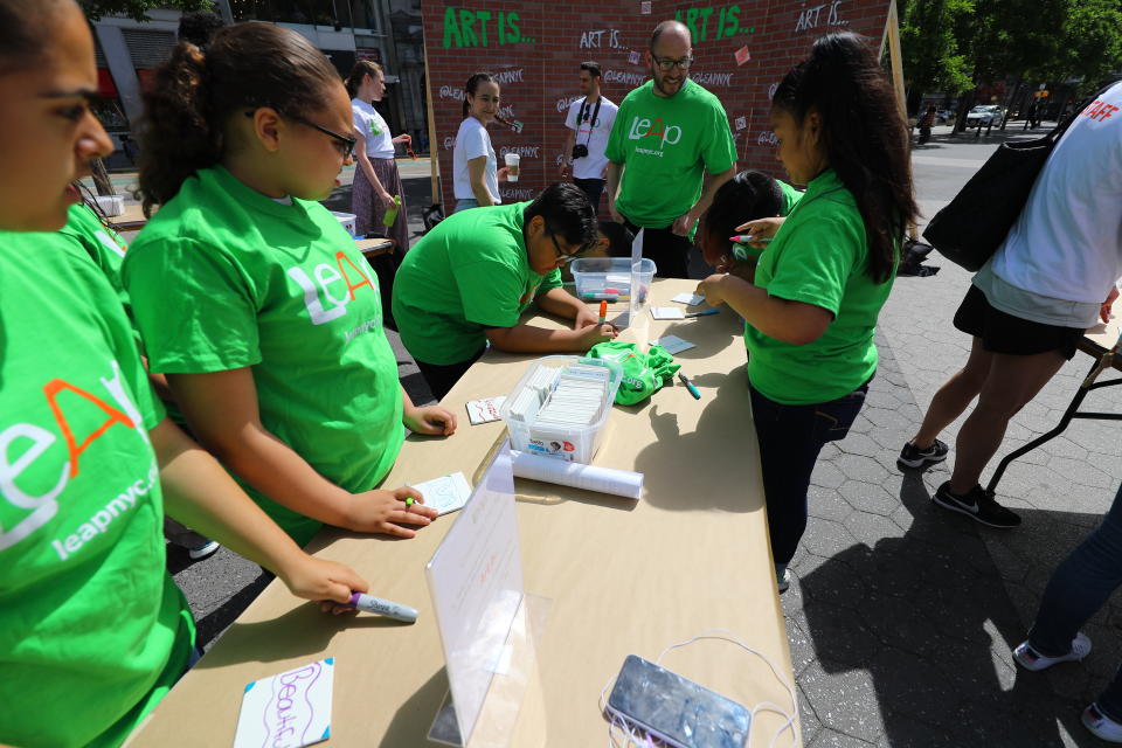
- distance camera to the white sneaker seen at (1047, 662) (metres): 1.5
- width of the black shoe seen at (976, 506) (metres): 0.1
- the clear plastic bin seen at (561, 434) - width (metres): 0.2
